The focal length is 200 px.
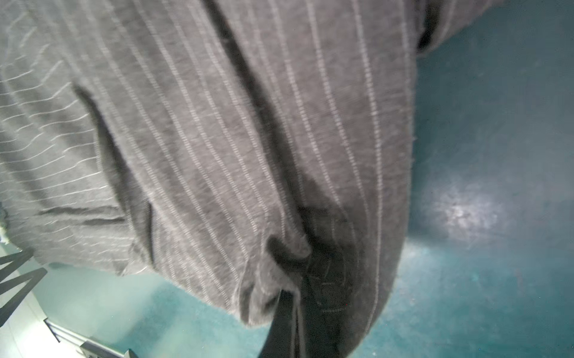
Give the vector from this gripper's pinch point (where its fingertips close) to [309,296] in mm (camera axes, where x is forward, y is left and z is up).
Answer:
(-17, -8, 7)

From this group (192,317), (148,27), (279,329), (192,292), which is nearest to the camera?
(279,329)

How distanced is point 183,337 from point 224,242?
199mm

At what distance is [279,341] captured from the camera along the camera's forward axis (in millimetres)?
60

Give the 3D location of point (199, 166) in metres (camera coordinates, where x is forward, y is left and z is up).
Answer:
(0.105, 0.048, 0.004)

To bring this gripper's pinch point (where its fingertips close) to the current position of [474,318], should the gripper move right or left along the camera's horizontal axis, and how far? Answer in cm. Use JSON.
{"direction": "right", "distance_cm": 9.0}

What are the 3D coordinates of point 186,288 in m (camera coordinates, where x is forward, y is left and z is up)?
(0.150, 0.078, -0.080)

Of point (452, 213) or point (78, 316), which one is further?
point (78, 316)

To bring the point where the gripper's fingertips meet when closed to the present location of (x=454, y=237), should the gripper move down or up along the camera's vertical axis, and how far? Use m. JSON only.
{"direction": "up", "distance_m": 0.024}

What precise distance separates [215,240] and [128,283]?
0.22 m

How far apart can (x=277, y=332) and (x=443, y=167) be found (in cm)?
8.6

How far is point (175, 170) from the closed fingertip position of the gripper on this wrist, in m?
0.08

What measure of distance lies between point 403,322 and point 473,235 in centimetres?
6.2

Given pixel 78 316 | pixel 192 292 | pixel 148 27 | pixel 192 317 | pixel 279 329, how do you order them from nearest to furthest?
pixel 279 329 < pixel 148 27 < pixel 192 292 < pixel 192 317 < pixel 78 316

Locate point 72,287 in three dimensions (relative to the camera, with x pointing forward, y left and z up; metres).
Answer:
(0.354, 0.386, -0.186)

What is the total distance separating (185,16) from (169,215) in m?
0.09

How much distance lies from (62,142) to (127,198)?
0.07 metres

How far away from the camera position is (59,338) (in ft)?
1.76

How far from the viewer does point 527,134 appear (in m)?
0.07

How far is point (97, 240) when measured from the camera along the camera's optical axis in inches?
8.39

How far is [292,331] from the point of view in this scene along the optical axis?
64mm

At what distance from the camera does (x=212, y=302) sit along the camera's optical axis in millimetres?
141

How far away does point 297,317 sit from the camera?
70mm

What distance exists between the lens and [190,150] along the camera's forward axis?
10.3cm

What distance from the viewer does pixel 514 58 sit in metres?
0.07

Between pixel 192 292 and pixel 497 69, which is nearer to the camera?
pixel 497 69

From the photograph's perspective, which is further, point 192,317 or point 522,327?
point 192,317
